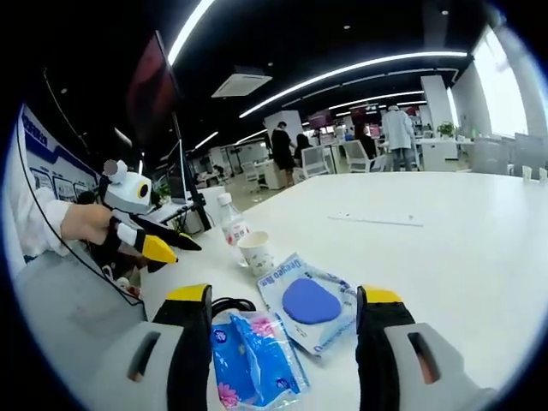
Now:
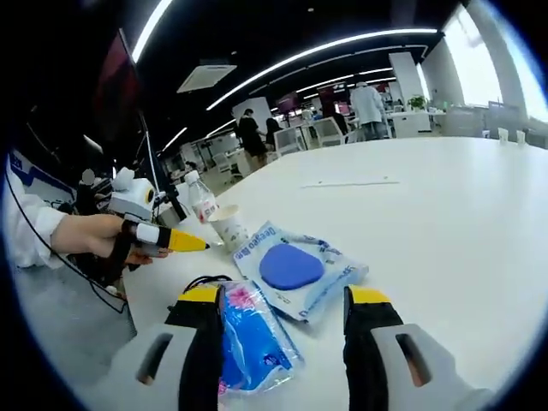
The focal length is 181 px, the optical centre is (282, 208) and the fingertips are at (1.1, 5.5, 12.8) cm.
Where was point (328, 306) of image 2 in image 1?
[341, 345]
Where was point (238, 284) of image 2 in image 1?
[261, 314]
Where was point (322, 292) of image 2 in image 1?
[337, 332]
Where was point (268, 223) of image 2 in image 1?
[295, 254]
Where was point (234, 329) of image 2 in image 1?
[254, 354]
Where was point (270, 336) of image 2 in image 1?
[285, 363]
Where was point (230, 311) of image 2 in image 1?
[252, 337]
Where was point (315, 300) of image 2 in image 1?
[329, 339]
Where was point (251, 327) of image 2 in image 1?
[269, 354]
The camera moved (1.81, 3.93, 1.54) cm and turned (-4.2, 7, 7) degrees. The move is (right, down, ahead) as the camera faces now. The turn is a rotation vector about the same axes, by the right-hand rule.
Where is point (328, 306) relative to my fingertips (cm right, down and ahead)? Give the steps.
Same point in image 1: (341, 345)
Lens distortion: too large to triangulate
Depth ≈ 18.3 cm
Right of the camera ≈ 5.4 cm
Down from the camera ≈ 11.4 cm
From the fingertips = (right, down, depth) - fingertips = (5.4, 11.4, 18.3) - (1.1, 5.5, 12.8) = (4.3, 5.9, 5.5) cm
Between the fingers? no
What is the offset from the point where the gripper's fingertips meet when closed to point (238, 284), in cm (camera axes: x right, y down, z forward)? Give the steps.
Same point in image 1: (261, 314)
Lens distortion: too large to triangulate
Depth ≈ 21.4 cm
Right of the camera ≈ -5.7 cm
Down from the camera ≈ 9.9 cm
From the fingertips = (right, down, depth) - fingertips = (-5.7, 9.9, 21.4) - (1.1, 5.5, 12.8) = (-6.8, 4.4, 8.6) cm
Between the fingers? no
